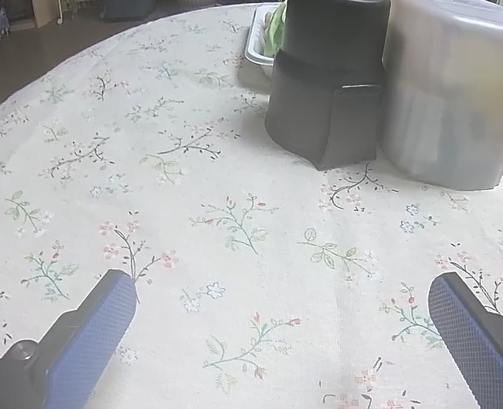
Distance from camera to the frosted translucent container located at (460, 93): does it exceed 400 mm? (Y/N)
N.
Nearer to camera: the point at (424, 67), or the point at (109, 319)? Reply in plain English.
The point at (109, 319) is nearer.
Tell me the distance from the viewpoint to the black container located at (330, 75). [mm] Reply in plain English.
Looks like 209 mm.
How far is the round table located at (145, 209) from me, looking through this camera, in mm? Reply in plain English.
Close to 217 mm.
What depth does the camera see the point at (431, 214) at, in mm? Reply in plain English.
Approximately 217 mm.
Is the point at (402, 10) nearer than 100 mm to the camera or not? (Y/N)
N.
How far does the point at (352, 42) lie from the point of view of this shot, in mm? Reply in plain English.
Maybe 193 mm.
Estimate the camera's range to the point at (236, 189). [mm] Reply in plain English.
230 mm or so.
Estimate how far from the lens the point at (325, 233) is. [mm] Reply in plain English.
Around 206 mm.
